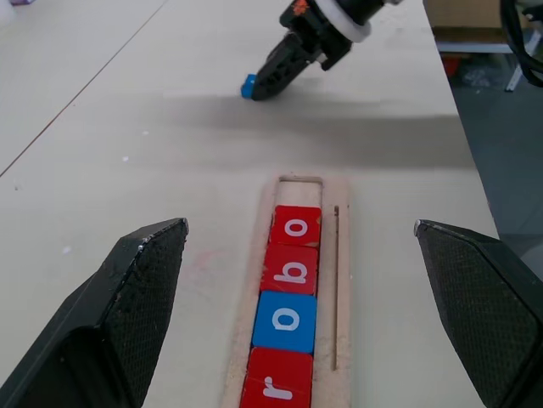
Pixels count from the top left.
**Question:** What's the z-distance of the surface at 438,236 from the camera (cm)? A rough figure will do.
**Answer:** Approximately 9 cm

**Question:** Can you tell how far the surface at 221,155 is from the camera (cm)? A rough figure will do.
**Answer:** Approximately 27 cm

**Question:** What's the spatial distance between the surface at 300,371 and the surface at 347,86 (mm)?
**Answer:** Approximately 268 mm

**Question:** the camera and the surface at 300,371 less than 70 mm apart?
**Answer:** No

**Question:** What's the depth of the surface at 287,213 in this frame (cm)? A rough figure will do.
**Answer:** Approximately 22 cm

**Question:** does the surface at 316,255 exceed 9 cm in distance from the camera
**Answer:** Yes

